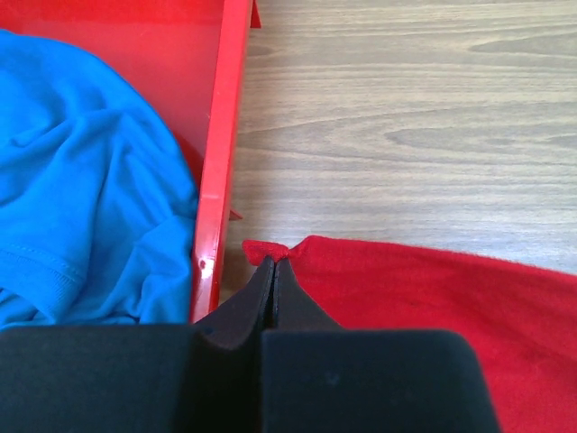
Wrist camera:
From the camera's point of view, how much farther is the point at (216, 51) than the point at (271, 274)?
15.1 cm.
Q: distance between the point at (370, 261) and the point at (17, 53)?
22.4 cm.
Taking 40 cm as the threshold, is the point at (196, 284) beyond it from the camera? True or false?
False.
Which sits further from the lens, the point at (370, 261) or the point at (320, 96)?
The point at (320, 96).
How far off is the point at (50, 297) from whoever took this picture?
14.5 cm.
the depth at the point at (17, 53)?
17.6 cm.
